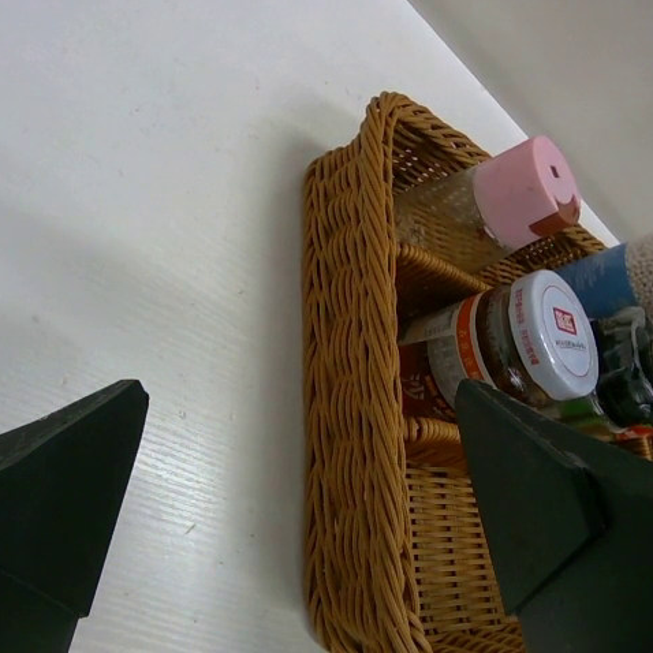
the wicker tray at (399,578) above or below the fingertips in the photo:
below
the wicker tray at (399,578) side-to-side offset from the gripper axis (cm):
right: 3.5
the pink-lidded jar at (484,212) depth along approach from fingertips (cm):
12.8
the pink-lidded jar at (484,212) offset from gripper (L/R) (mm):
right: 88
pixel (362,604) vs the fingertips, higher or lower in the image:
lower
